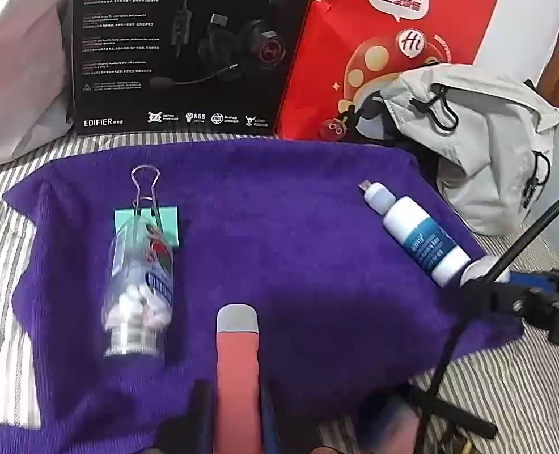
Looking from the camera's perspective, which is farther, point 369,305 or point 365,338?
point 369,305

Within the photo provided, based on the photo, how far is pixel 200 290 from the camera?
20.4cm

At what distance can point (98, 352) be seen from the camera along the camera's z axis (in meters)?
0.15

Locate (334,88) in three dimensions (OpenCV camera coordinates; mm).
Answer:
(59, -146, 342)

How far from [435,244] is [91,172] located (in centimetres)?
26.5

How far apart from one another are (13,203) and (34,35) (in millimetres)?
142

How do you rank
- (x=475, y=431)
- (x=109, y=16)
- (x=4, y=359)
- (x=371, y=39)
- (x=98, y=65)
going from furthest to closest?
1. (x=371, y=39)
2. (x=98, y=65)
3. (x=109, y=16)
4. (x=475, y=431)
5. (x=4, y=359)

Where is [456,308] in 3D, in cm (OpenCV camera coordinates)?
(14.8, 5.9, 25.6)

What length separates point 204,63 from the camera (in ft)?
1.00

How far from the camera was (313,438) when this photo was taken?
0.08 meters

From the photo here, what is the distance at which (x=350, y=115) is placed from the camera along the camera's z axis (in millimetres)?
367

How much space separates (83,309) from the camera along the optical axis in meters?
0.17

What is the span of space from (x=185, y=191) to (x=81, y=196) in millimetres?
80

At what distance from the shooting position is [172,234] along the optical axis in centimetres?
21.9

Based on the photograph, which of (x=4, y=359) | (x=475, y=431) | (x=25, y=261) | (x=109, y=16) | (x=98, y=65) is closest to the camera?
(x=4, y=359)

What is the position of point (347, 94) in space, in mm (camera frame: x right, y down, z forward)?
(74, -142, 348)

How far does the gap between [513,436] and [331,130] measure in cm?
34.0

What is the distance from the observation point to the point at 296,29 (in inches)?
12.00

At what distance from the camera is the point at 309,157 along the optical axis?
1.026 feet

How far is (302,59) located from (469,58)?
0.742ft

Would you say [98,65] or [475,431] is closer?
[475,431]

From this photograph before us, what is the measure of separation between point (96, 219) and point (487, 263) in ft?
0.88

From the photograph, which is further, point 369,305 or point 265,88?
point 265,88
